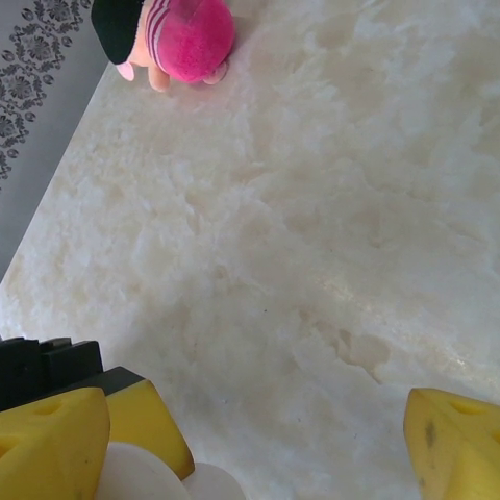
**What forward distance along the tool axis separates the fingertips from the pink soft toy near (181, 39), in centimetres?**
37.7

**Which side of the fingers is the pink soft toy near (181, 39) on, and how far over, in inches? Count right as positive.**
-2.9

